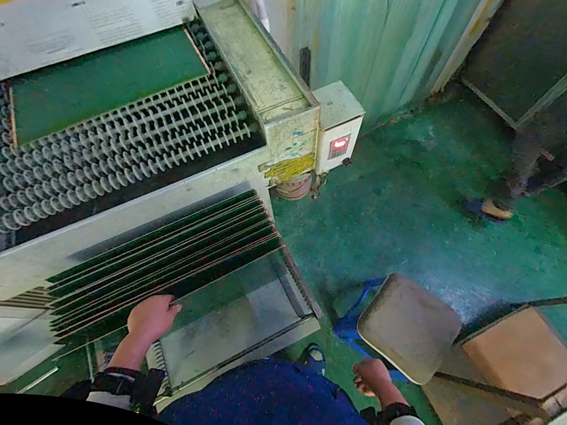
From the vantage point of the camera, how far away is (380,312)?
1.022 meters

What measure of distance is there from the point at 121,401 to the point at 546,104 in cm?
227.4

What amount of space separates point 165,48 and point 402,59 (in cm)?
126.0

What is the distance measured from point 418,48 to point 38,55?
1.692 metres

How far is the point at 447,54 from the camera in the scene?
162.6cm

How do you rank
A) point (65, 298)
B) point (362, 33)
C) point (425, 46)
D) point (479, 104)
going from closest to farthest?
point (65, 298)
point (362, 33)
point (425, 46)
point (479, 104)

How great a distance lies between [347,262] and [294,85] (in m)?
1.127

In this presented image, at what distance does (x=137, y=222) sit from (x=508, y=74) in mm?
2329

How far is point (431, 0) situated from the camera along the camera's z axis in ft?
3.997

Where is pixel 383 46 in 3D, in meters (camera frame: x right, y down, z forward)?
(0.501, -0.832, 1.317)

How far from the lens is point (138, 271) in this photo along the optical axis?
0.641m

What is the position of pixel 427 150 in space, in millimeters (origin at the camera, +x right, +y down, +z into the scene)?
(980, -421, 1790)

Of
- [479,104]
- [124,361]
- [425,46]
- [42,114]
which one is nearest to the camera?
[124,361]

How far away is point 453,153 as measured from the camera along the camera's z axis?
1749 mm

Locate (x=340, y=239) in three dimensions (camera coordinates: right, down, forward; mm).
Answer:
(349, 167, 1596)

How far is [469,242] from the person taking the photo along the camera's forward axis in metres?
1.502

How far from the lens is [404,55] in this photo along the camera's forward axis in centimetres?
146.0

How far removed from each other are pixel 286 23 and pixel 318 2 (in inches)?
5.44

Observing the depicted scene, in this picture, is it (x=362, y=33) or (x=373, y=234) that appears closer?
(x=362, y=33)

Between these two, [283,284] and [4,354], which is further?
[4,354]

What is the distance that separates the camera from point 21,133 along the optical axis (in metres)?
0.737

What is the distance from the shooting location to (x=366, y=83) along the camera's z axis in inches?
58.04
